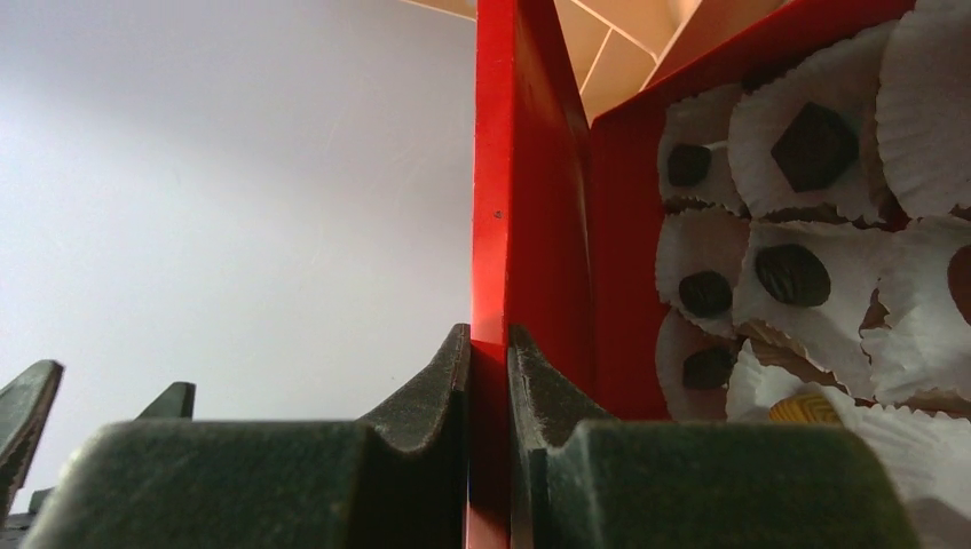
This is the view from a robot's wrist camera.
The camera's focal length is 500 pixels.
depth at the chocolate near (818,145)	20.1 cm
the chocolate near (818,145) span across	3.1 cm
